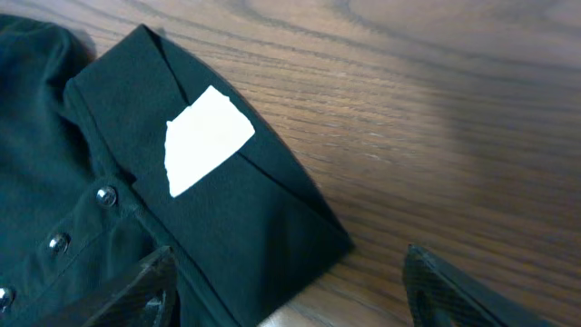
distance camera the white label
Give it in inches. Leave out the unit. 6.7
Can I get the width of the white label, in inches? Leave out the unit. 2.1
